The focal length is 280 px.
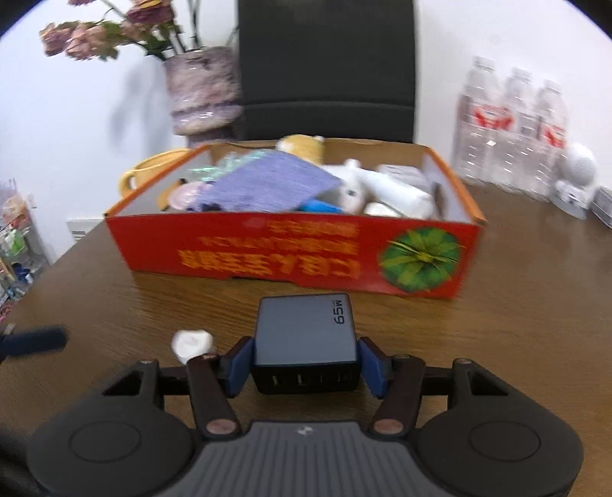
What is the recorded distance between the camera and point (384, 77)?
0.945 ft

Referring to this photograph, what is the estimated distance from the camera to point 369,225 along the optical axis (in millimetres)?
177

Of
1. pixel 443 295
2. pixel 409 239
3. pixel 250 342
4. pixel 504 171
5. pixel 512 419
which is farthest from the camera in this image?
pixel 504 171

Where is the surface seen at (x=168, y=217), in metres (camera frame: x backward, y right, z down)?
(-0.203, -0.110, -0.047)

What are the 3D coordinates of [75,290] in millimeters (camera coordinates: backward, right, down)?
(-249, -270, 17)

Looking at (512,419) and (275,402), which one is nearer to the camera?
(512,419)

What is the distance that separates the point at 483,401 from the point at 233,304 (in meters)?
0.192

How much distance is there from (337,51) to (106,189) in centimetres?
78.6

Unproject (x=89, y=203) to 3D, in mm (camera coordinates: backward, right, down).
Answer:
(-758, -761, -255)

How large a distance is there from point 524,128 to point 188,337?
20.69 inches

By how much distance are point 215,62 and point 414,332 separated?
460 mm

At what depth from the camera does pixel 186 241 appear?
0.717ft

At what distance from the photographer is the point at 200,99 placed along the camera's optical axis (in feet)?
1.192

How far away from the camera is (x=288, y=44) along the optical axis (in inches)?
11.37

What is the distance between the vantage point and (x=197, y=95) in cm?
35.7

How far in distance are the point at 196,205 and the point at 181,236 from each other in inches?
1.24

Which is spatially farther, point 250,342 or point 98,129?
point 98,129

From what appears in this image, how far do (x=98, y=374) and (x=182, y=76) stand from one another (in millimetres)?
426

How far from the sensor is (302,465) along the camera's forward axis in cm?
4.5

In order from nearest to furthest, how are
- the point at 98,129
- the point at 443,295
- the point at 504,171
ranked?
the point at 443,295
the point at 504,171
the point at 98,129

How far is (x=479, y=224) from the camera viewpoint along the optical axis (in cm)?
16.2

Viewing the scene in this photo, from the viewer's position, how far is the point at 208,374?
0.268ft

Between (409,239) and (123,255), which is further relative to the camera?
(123,255)
